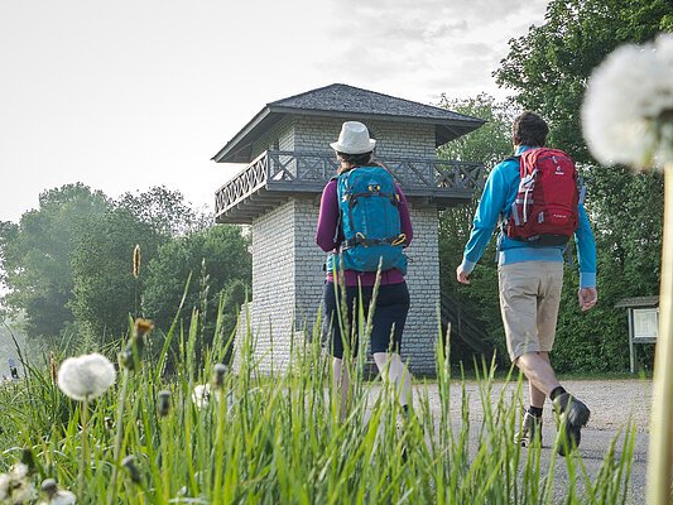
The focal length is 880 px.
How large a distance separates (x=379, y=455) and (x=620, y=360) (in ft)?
57.8

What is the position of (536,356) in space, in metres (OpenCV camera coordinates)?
(0.94, 0.49, 4.08)

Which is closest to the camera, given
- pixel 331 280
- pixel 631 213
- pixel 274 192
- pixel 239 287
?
pixel 331 280

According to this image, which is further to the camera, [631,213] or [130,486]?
[631,213]

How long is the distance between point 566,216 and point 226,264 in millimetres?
28082

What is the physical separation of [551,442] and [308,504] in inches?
139

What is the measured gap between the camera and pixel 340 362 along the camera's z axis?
4.15 m

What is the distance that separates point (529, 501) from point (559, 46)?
1892cm

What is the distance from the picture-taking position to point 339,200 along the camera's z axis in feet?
14.8

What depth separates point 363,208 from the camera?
4.40m

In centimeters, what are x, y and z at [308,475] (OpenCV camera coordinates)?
(-5, 38, 151)

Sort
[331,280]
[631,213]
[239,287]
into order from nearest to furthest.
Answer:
[331,280], [631,213], [239,287]

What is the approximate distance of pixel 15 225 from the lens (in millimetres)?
56000

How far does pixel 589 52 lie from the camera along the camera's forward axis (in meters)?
19.2

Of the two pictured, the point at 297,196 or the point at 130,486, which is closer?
the point at 130,486

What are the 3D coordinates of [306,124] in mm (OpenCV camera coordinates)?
(-785, -3416, 23740)

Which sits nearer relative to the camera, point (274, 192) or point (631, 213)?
point (631, 213)

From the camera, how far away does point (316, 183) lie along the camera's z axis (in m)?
22.0

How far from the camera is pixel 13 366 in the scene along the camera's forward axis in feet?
14.6

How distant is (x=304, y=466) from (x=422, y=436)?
30 cm

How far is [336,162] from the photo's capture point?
2273cm

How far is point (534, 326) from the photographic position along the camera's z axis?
433 cm

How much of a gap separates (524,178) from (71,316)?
47.1 metres
